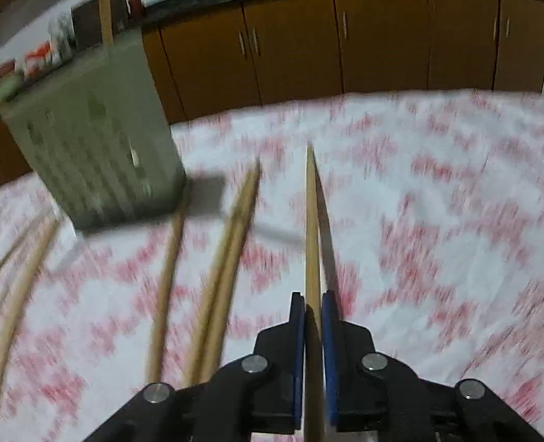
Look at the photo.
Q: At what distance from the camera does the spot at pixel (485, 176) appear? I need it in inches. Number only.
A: 8.7
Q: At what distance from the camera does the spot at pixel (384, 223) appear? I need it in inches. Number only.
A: 8.2
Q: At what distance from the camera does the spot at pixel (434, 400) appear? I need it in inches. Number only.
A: 2.4
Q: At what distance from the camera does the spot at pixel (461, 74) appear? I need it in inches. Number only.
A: 47.9
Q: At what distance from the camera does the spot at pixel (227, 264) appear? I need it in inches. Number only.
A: 8.1
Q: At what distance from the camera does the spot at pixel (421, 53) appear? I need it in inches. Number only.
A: 46.4
